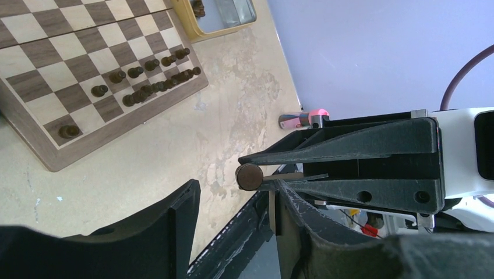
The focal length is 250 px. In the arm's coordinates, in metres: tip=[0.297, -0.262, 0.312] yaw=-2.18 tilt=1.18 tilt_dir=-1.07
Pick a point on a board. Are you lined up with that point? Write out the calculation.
Board: at (53, 66)
Going straight down, the gripper lands at: (237, 184)
Offset right in the picture ≈ -0.058 m
Offset up in the picture ≈ 0.137 m
Picture right, in the arm's axes = (cos(yaw), sin(yaw)) = (cos(-2.18), sin(-2.18)) = (-0.572, -0.820)
Picture up, in the arm's axes = (-sin(yaw), cos(yaw)) = (0.820, -0.572)
Move = offset right * picture right + offset up * picture up = -0.058 * (-0.572, -0.820) + 0.137 * (0.820, -0.572) = (0.146, -0.031) m
Target = tip + move = (0.297, -0.262) + (0.146, -0.031) = (0.443, -0.293) m
Length of the move = sqrt(0.146^2 + (-0.031)^2) = 0.149 m
Lined up (within 0.02 m)? 0.149 >= 0.02, so no
